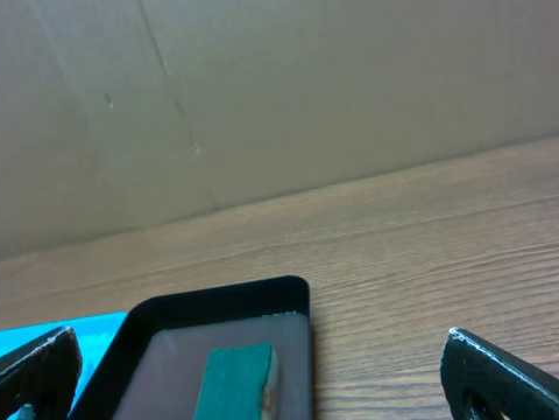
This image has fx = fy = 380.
the green sponge at x=240, y=379 target offset from fingertips:
Left 1.5 centimetres, down 16.8 centimetres and forward 13.6 centimetres.
